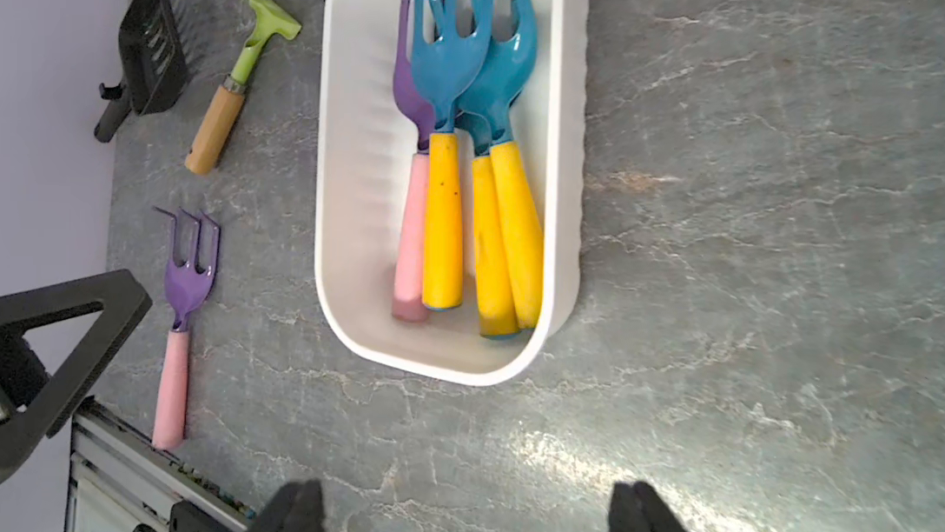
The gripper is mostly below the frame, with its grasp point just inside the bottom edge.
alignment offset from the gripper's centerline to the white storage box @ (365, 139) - Left 6.4 cm, down 5.8 cm.
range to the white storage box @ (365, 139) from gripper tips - 31.0 cm.
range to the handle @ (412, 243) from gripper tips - 27.7 cm.
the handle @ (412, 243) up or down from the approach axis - Down.
